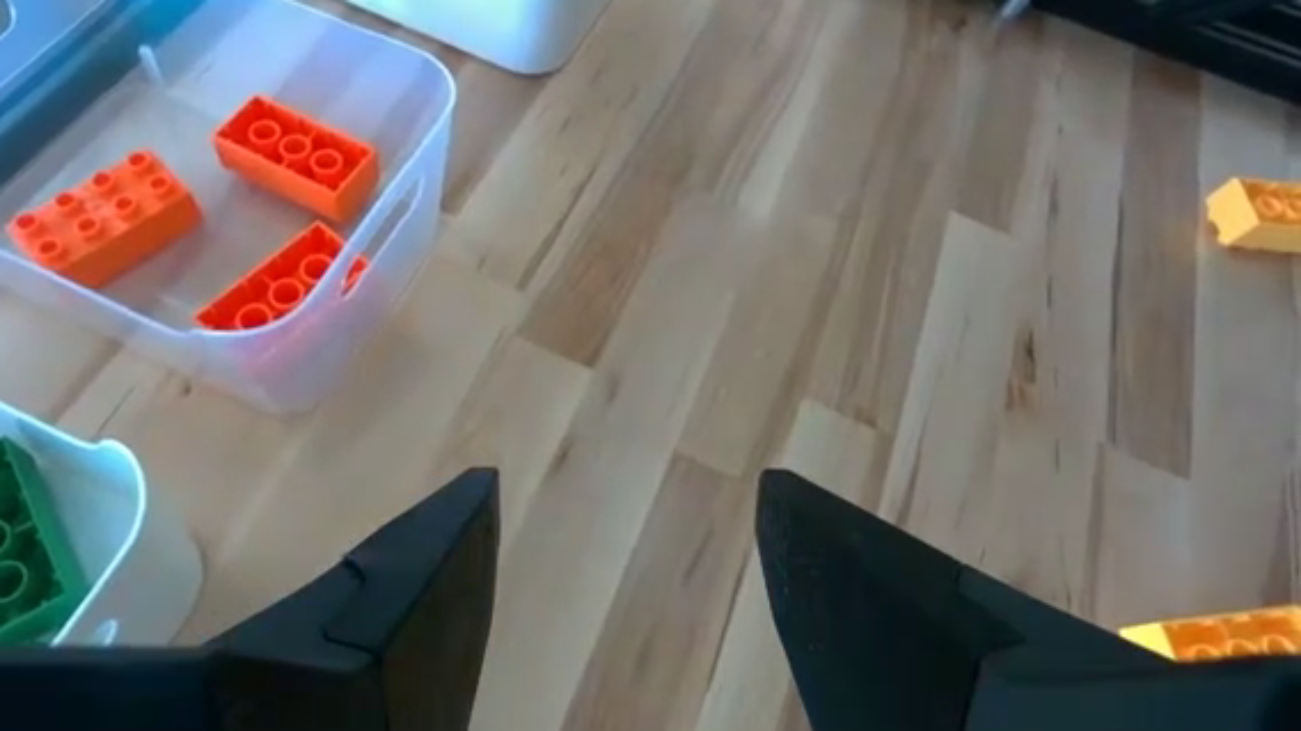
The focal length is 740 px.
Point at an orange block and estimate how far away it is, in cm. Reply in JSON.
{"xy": [117, 218], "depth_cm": 30.2}
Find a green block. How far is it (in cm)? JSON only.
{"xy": [10, 578], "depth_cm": 24.1}
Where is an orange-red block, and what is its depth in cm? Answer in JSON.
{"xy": [264, 294], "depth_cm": 30.1}
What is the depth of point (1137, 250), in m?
0.391
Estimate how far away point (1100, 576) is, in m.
0.306
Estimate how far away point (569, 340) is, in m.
0.328
